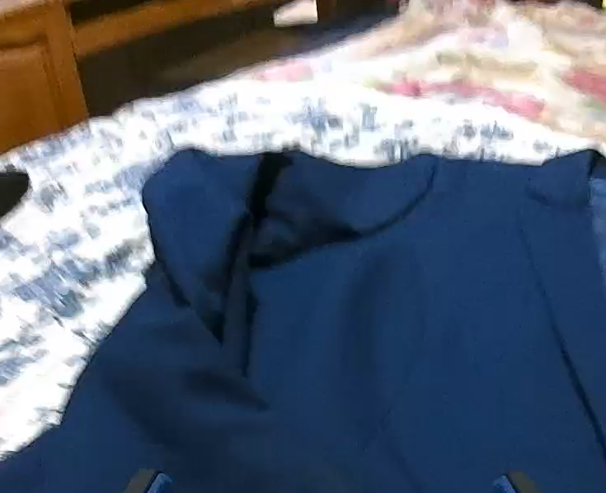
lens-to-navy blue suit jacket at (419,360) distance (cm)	23.0
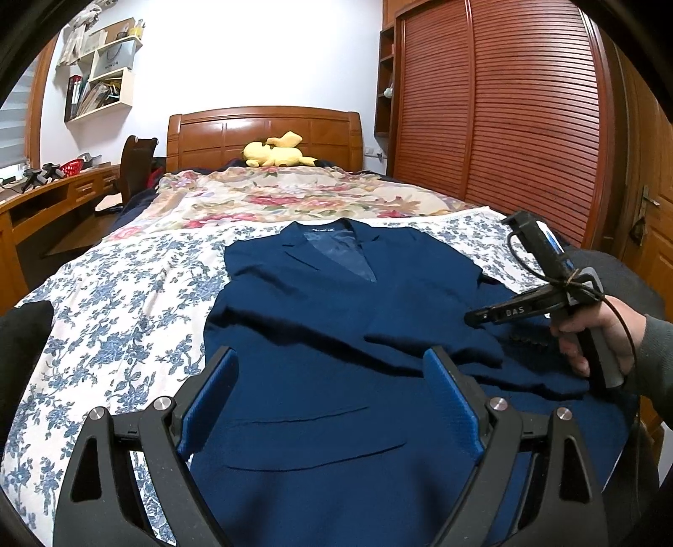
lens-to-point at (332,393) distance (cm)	19.7
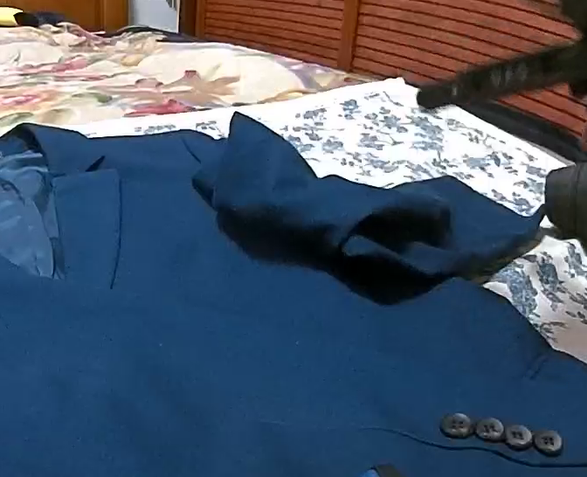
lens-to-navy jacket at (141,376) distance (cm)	19.8
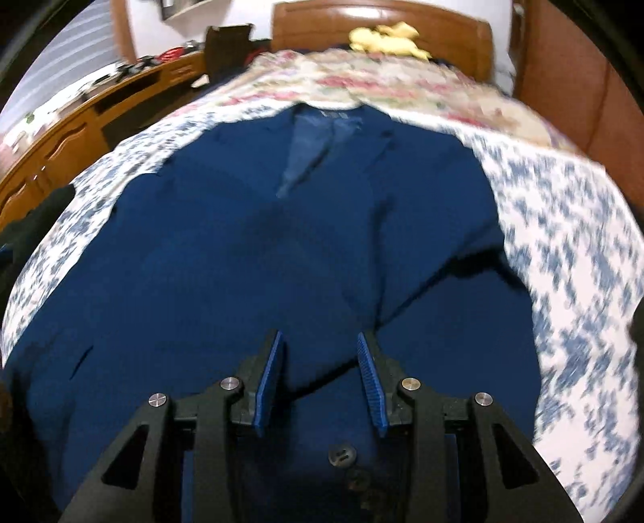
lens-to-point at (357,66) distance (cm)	97.1
